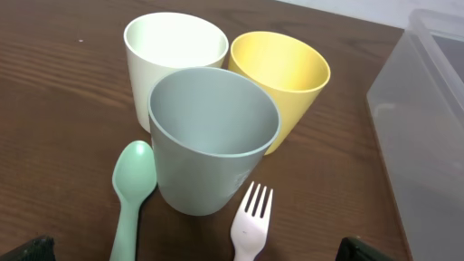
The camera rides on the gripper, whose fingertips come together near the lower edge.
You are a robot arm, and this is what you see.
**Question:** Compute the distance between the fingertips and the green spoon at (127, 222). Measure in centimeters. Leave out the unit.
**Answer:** 11.2

